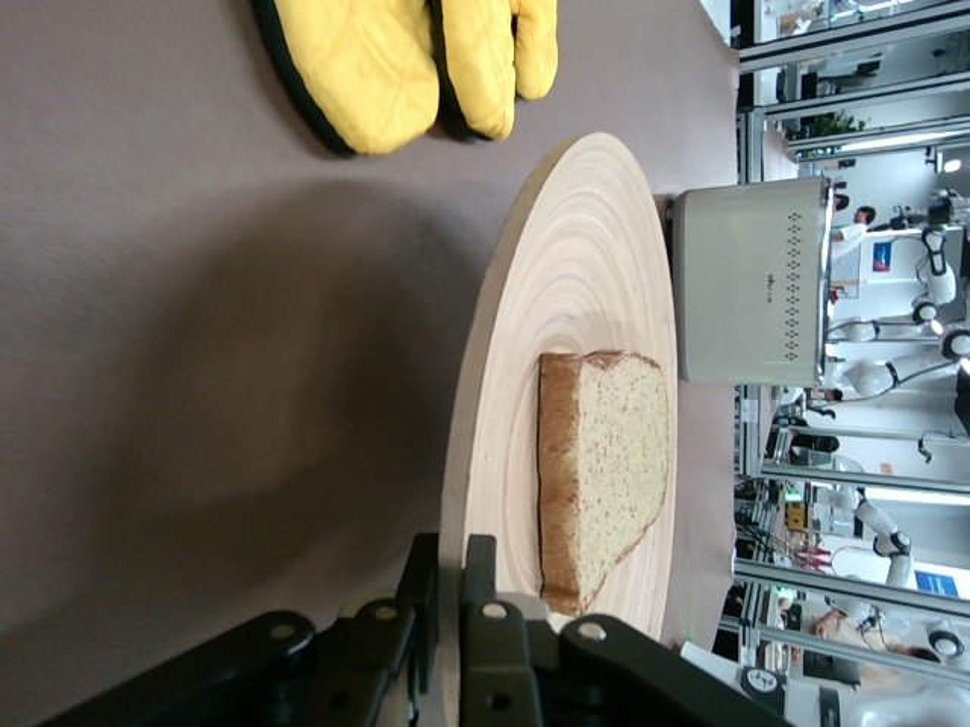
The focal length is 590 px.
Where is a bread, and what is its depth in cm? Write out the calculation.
Pixel: (616, 455)
Edges: (603, 352), (603, 583)
Apparent size = 583 − 352 = 231 px
Actual size ≈ 11.2 cm
Depth = focal length × actual size / apparent size = 590 × 11.2 / 231 = 28.6 cm
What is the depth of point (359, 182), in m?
0.250
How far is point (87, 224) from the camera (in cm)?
15.7
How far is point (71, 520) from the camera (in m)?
0.156
